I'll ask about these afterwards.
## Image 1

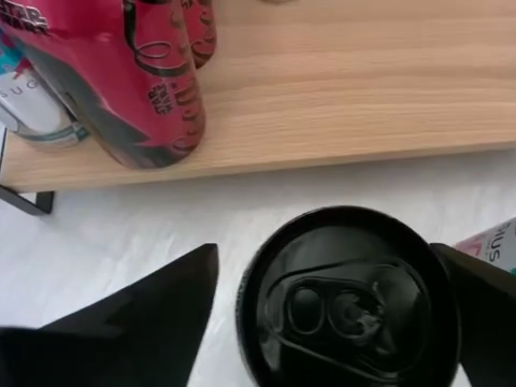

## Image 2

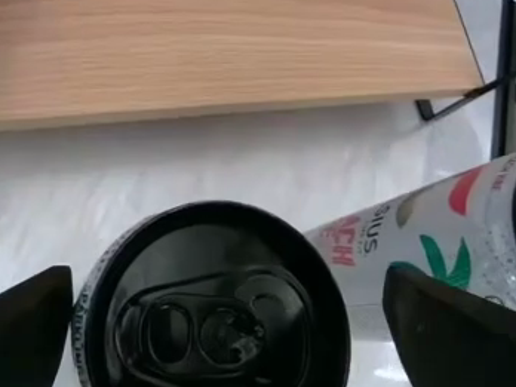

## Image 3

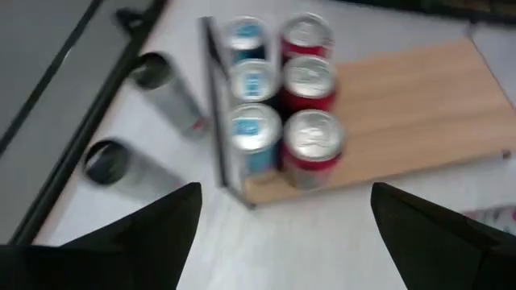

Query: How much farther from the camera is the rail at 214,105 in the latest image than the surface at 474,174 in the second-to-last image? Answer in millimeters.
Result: 100 mm
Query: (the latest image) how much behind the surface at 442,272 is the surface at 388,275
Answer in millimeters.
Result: 278 mm
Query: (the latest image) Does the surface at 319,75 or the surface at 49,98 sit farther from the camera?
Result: the surface at 49,98
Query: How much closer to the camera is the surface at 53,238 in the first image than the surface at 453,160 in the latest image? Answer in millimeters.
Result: 100 mm
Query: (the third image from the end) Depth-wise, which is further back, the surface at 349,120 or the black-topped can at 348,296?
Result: the surface at 349,120
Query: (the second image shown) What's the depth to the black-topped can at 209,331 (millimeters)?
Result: 91 mm
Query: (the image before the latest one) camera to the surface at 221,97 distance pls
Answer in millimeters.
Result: 236 mm
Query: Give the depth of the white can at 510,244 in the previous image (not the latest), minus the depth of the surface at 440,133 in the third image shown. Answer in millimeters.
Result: -229 mm
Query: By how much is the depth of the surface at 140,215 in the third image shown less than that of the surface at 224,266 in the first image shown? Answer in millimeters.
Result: 167 mm
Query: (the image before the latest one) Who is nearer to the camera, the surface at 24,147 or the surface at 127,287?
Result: the surface at 127,287
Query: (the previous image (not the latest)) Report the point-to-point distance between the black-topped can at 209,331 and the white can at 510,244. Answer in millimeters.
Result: 85 mm
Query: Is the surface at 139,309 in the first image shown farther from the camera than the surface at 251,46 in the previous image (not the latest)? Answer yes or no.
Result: no
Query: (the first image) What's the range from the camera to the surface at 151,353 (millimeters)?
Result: 68 mm
